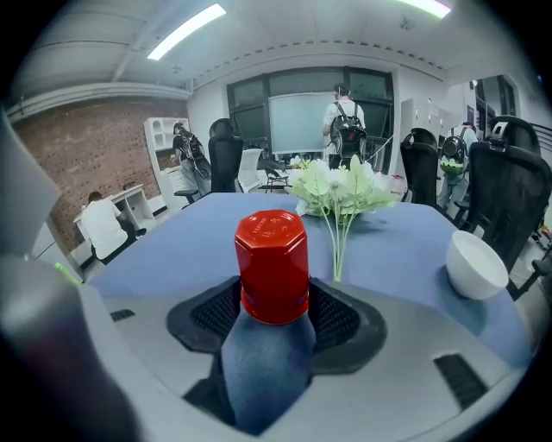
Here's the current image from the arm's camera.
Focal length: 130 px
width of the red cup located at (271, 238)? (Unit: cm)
about 4.4 cm
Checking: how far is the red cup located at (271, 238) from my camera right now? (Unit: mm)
about 75 mm
